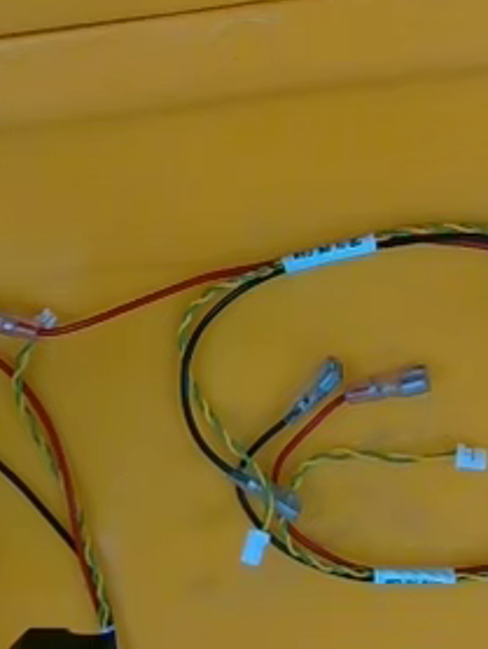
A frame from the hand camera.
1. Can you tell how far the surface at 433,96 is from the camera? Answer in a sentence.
The scene depth at the surface at 433,96 is 0.208 m.
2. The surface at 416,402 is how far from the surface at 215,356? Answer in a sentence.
The direct distance between the surface at 215,356 and the surface at 416,402 works out to 0.055 m.
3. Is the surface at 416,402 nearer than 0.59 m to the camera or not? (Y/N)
Y
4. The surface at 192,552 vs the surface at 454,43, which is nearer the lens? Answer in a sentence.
From the camera's viewpoint, the closer of the surface at 192,552 and the surface at 454,43 is the surface at 454,43.
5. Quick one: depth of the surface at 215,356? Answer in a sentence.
The distance between the lens and the surface at 215,356 is 0.246 m.
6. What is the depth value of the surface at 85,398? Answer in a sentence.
The distance from the camera to the surface at 85,398 is 0.256 m.
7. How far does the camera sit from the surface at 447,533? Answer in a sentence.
The surface at 447,533 is at a depth of 0.271 m.
